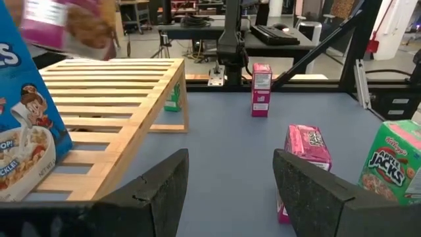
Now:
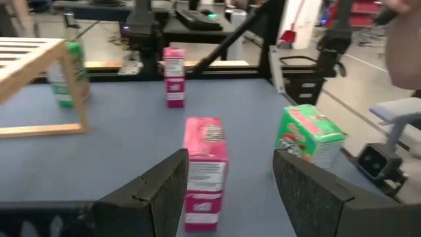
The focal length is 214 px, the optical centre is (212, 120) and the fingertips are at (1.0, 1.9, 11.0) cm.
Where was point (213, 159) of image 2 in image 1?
[318, 160]
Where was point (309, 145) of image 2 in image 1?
[413, 160]
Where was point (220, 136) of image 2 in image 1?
[321, 142]
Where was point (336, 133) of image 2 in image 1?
out of view
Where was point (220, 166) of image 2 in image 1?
[324, 166]
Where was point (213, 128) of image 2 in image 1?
[314, 134]
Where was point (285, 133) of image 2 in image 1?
[382, 147]
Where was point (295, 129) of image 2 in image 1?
[394, 143]
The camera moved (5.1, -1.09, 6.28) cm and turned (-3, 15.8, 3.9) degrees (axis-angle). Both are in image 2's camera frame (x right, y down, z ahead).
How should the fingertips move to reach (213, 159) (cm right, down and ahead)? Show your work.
Match in image 1: (318, 160)
Lens distortion: small
Corrected for the turn = (318, 160) rotated by (3, -15.8, -3.9) degrees = (253, 141)
Shift in x = 253 − 213 = 40 px
Pixels from centre = 253 − 212 = 41 px
Depth = (focal length × move right − pixels from centre × move ahead) / shift = (214 × 5.1 − 41 × 6.28) / 40 = (1091.4 − 257.48) / 40 = 833.92 / 40 = 20.8 cm
Right of the camera = (x − centre x) × depth / focal length = (213 − 212) × 20.8 / 214 = 0.1 cm
Down from the camera = (y − centre y) × depth / focal length = (159 − 120) × 20.8 / 214 = 3.8 cm
From the fingertips = (right, down, depth) − fingertips = (0.1, 3.8, 20.8) − (1.0, 1.9, 11.0) = (-0.9, 1.9, 9.8) cm
Is that point where the fingertips would close? no
